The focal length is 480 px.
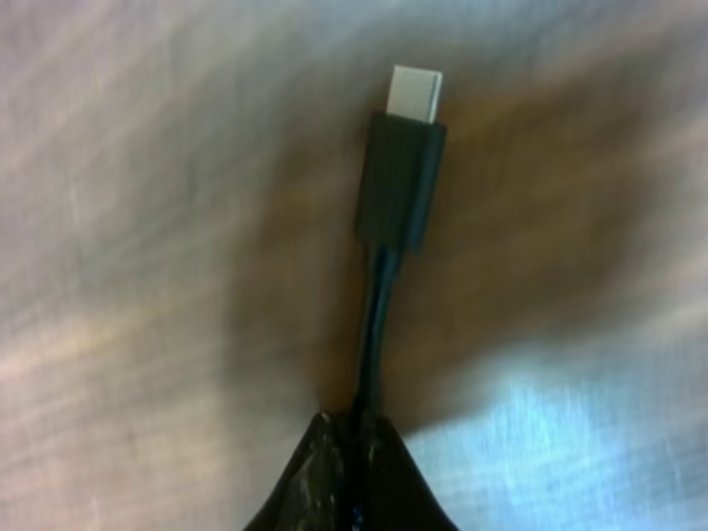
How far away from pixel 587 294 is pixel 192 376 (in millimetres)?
82

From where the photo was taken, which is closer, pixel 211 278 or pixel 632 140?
pixel 632 140

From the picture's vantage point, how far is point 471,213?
0.08 metres

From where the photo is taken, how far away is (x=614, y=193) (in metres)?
0.08

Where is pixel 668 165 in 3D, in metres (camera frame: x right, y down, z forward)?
(0.051, -0.016, 0.075)

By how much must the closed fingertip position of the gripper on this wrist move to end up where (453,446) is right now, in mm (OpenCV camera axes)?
(19, 3, 5)

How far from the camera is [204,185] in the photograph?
0.294 ft

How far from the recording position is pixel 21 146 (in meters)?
0.09

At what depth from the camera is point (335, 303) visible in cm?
9.3

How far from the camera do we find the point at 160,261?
9.7 cm

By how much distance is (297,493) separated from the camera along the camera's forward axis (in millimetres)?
63

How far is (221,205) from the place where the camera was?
0.09 meters

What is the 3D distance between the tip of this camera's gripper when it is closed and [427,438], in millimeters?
15

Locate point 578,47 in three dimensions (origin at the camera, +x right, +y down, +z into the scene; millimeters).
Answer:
(35, -33, 72)

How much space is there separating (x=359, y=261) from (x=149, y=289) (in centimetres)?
4.4

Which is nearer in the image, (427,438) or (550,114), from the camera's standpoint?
(550,114)

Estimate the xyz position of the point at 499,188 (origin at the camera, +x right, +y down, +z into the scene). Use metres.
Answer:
(0.025, -0.013, 0.081)

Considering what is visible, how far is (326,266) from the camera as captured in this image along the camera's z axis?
0.298ft

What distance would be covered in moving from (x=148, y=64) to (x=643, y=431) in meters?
0.12

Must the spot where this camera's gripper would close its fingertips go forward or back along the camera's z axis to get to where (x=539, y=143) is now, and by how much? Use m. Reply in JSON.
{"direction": "back", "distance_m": 0.017}

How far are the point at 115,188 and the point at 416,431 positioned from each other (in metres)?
0.08

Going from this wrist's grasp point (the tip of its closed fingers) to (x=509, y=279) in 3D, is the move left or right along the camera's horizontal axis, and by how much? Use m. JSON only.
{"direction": "right", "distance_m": 0.026}

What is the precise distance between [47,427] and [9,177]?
0.06m

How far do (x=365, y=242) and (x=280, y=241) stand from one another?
1.7 centimetres
